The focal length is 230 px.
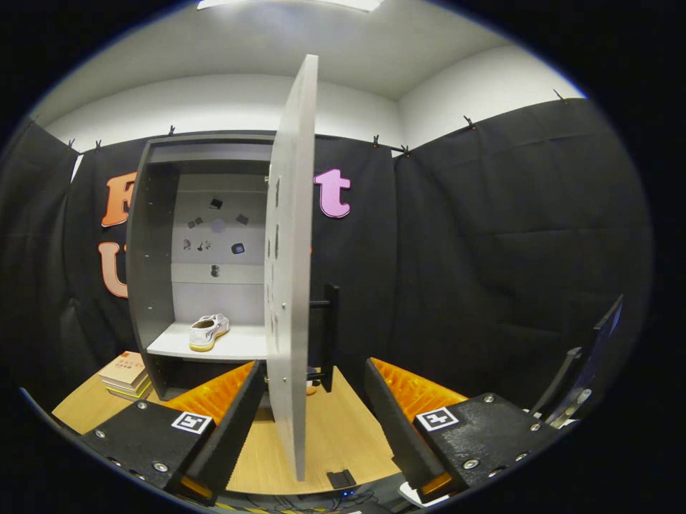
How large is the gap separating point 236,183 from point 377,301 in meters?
0.91

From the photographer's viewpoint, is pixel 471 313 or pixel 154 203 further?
pixel 471 313

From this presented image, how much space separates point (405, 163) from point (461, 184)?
417mm

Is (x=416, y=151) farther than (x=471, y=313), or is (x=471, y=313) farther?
(x=416, y=151)

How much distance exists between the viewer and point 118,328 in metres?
0.69

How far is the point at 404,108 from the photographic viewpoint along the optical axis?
1.76 metres

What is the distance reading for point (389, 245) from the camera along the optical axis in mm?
1195

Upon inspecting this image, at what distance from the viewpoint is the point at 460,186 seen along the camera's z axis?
94.3 centimetres

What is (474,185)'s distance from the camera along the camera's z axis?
87.7 cm

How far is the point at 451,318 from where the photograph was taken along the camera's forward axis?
0.95 metres

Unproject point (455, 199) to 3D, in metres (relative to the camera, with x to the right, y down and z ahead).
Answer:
(0.526, -0.305, 0.971)

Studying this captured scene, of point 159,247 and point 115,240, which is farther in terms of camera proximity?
point 115,240

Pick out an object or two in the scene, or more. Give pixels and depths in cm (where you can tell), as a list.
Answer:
- shoe cabinet [159,271]: 55.2 cm
- wooden table [345,435]: 48.8 cm
- dark handle [329,335]

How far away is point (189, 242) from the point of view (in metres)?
0.69

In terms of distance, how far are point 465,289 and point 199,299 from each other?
3.454 feet

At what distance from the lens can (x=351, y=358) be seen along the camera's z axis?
113.6 centimetres

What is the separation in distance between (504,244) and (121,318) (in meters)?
1.74

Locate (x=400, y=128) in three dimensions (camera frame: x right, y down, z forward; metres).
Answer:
(0.567, -1.357, 1.813)
